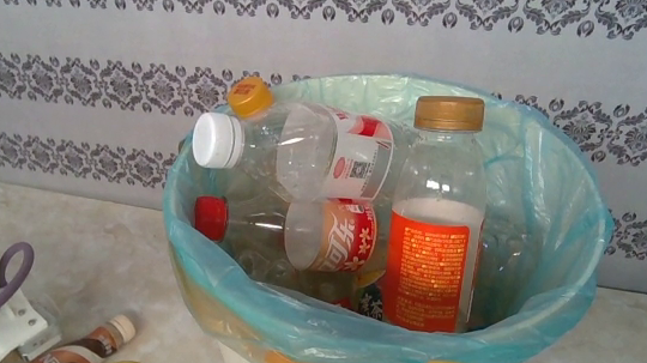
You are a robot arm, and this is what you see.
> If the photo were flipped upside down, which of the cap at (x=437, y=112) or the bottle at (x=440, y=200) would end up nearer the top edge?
the bottle
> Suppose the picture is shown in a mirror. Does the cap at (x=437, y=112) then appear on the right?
no
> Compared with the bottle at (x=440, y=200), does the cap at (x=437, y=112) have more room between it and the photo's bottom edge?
yes
